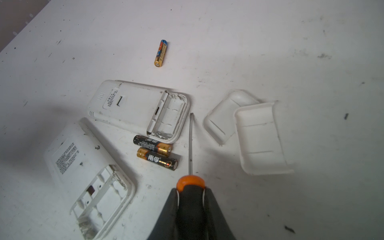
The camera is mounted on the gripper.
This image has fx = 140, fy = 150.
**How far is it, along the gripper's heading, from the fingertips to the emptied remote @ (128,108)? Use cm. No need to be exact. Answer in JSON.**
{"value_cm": 8}

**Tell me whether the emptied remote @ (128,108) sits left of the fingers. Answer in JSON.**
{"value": true}

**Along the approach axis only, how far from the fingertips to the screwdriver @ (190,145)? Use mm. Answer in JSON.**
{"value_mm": 49}

